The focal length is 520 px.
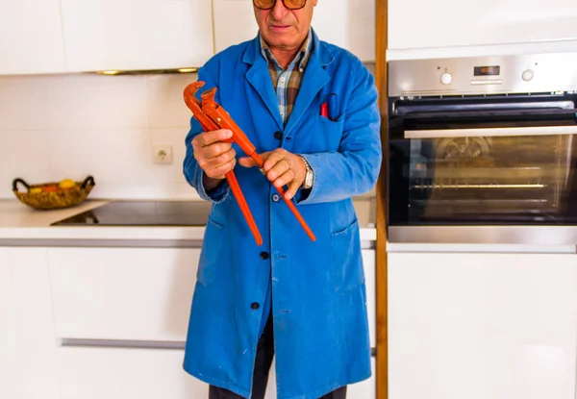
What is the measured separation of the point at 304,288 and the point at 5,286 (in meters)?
0.99

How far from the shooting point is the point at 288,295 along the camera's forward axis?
3.58 ft

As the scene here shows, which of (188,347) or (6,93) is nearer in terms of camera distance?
(188,347)

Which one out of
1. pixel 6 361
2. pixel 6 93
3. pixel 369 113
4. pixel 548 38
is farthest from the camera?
pixel 6 93

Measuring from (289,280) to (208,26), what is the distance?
2.81ft

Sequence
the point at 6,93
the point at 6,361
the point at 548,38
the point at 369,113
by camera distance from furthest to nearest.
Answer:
1. the point at 6,93
2. the point at 6,361
3. the point at 548,38
4. the point at 369,113

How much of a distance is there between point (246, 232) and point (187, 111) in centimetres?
87

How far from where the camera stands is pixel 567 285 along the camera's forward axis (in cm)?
138

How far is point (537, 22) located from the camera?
1.32 m

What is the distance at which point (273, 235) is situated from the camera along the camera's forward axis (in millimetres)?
1077

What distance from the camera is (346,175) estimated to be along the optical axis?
39.7 inches

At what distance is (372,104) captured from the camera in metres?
1.12

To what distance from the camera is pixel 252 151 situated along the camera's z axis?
2.85 ft

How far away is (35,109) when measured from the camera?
1.93 m

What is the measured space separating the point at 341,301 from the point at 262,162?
426mm

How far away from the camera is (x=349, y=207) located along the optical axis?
1182 millimetres

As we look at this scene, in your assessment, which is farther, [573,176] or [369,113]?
[573,176]

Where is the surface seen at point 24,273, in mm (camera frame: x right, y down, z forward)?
(-779, 219, 1542)

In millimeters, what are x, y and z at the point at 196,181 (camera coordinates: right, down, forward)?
(-183, -36, 1038)

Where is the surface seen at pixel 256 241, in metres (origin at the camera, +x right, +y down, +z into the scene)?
(-0.07, 0.09, 1.06)

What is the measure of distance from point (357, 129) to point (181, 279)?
72cm

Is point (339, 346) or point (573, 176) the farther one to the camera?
point (573, 176)
